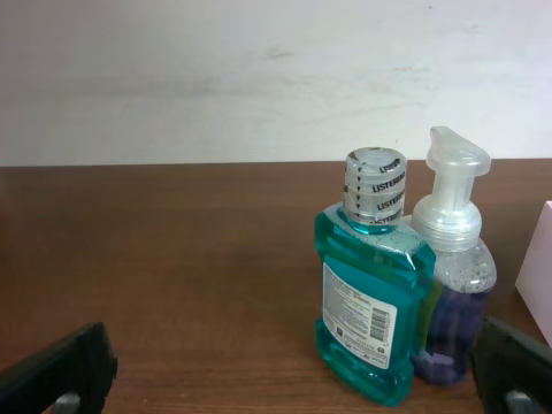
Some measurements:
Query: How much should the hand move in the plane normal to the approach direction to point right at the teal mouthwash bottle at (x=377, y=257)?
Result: right 1.7 in, down 1.5 in
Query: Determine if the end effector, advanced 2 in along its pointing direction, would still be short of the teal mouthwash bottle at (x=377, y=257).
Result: yes
